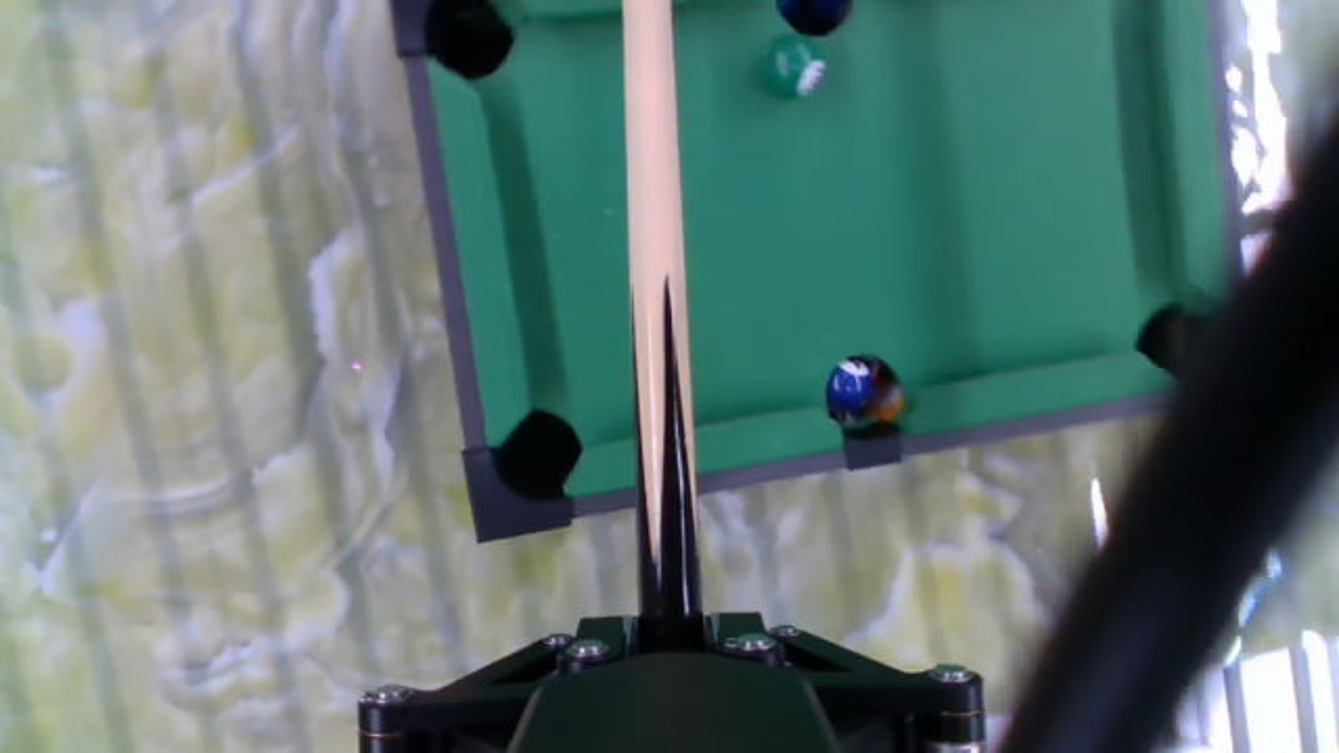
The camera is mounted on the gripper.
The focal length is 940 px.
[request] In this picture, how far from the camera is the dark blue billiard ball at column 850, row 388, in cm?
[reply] ~42.0 centimeters
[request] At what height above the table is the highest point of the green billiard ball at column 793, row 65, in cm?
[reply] ~2.1 centimeters
